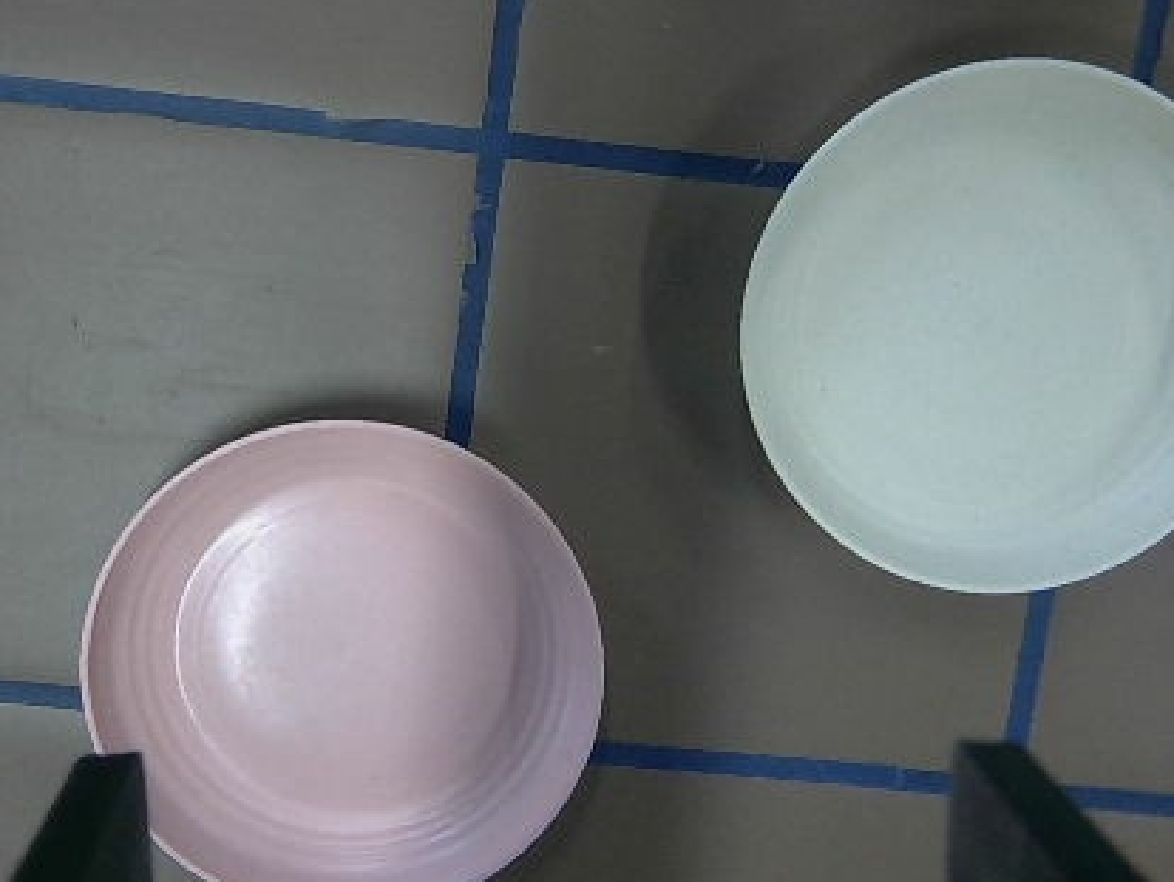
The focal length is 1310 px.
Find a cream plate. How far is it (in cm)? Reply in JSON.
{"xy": [1010, 324], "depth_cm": 51.0}
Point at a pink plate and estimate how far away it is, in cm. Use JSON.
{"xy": [341, 665], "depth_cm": 53.3}
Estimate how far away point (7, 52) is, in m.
0.497
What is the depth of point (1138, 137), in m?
0.484
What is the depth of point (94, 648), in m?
0.508
